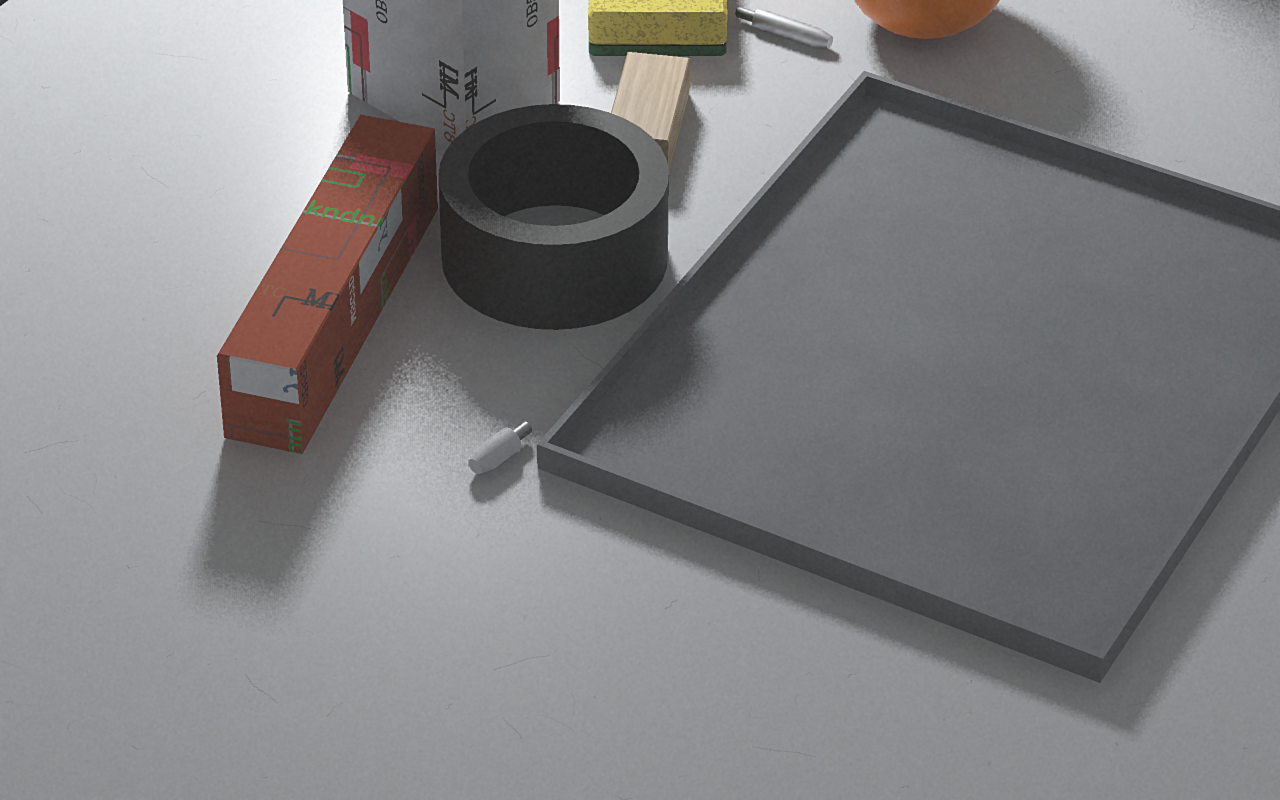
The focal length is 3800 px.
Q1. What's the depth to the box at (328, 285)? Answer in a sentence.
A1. The camera's distance to the box at (328, 285) comes out to 5.3 ft.

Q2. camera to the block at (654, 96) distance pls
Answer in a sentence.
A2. The block at (654, 96) appears at a camera distance of 5.8 ft.

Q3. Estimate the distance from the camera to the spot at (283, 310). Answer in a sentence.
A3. Looking through the camera, the spot at (283, 310) is about 5.3 ft away.

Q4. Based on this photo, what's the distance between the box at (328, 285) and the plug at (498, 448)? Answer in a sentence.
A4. The actual distance between the box at (328, 285) and the plug at (498, 448) is close to 0.3 ft.

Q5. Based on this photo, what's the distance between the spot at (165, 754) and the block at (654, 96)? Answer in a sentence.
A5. The actual distance between the spot at (165, 754) and the block at (654, 96) is close to 1.5 ft.

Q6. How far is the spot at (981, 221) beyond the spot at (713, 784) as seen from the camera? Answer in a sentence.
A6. From the camera, the spot at (981, 221) is more distant than the spot at (713, 784) by 0.9 ft.

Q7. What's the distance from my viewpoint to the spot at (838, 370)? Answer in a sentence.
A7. The z-distance from the camera to the spot at (838, 370) is 5.4 ft.

